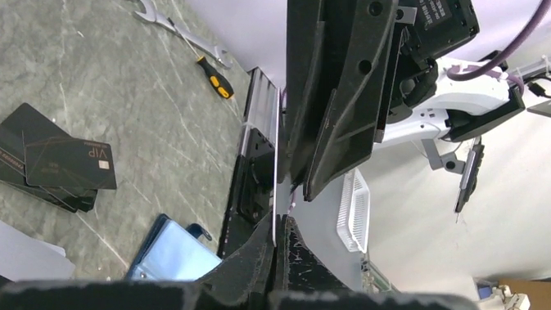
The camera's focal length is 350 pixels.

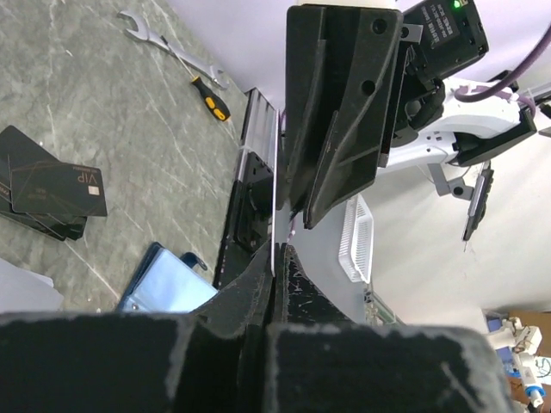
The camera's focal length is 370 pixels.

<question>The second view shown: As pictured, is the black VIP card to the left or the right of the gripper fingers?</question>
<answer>left</answer>
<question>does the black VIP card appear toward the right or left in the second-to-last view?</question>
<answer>left</answer>
